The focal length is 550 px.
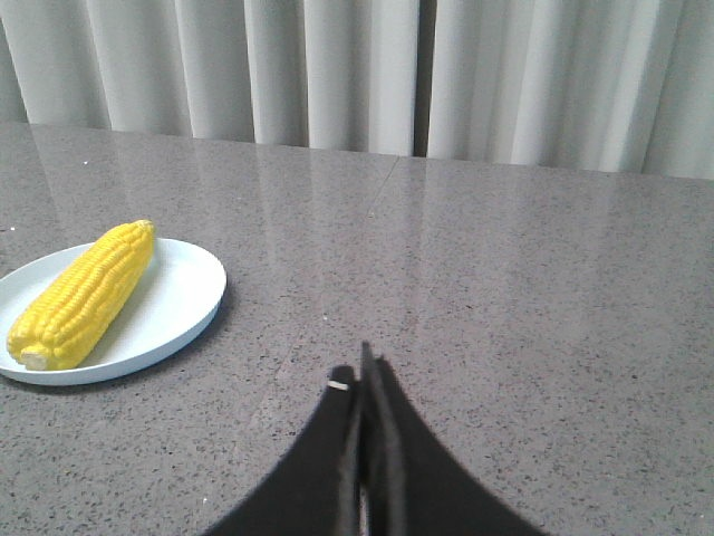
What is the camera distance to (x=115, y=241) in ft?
1.481

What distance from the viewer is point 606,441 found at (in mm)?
328

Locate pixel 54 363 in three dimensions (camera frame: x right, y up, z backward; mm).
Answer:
(-193, -70, -358)

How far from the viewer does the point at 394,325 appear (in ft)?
1.405

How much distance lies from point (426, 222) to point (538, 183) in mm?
189

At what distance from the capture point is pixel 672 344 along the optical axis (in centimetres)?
40.9

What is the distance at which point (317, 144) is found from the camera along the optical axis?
826 mm

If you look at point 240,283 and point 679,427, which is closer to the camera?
point 679,427

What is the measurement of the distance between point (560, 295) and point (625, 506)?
0.670 ft

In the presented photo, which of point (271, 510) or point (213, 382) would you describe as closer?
point (271, 510)

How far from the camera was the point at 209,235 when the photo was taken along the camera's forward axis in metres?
0.566

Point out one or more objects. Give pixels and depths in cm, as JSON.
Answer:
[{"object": "plate", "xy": [180, 303], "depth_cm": 45.0}]

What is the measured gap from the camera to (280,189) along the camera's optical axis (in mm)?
675

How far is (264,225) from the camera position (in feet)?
1.926

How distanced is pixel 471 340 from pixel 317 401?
129 mm

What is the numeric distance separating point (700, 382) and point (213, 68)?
28.14 inches

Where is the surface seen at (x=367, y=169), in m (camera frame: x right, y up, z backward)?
(0.019, 0.116, -0.739)

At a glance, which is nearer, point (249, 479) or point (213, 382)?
point (249, 479)
